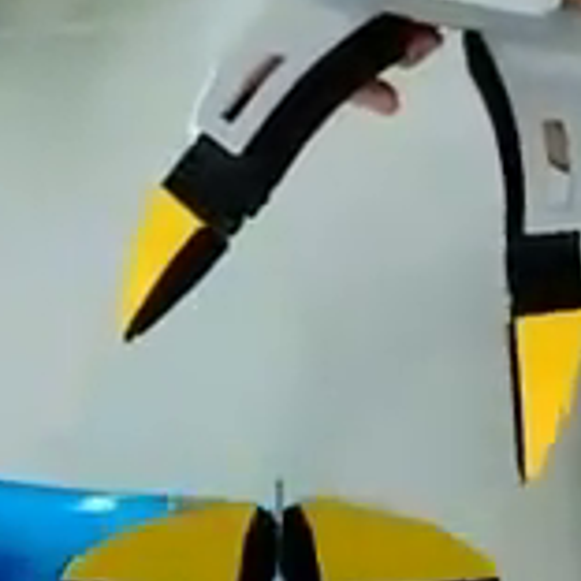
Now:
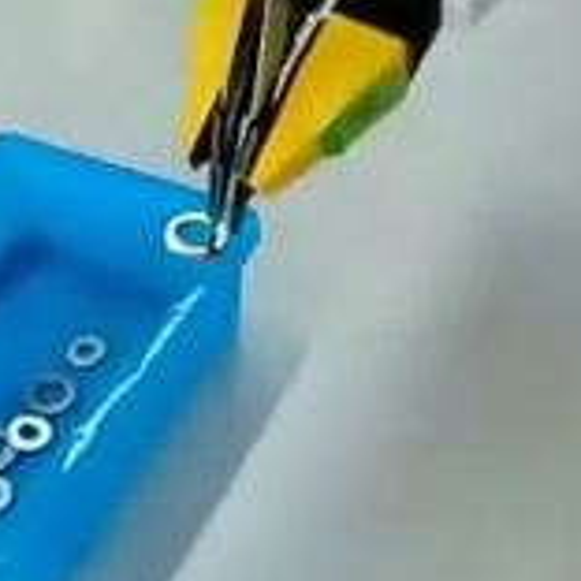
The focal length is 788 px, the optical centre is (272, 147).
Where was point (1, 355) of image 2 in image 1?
out of view
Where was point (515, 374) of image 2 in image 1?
[544, 534]
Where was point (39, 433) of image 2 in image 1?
out of view
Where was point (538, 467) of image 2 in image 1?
out of view
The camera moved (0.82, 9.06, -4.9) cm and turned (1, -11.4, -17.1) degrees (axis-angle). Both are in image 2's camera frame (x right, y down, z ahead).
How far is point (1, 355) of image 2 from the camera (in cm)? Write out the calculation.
Match in image 1: out of view, so can't triangulate
Estimated depth ≈ 27.1 cm
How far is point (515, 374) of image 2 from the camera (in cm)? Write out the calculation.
Match in image 1: (544, 534)
Lens distortion: too large to triangulate
Estimated depth ≈ 27.7 cm
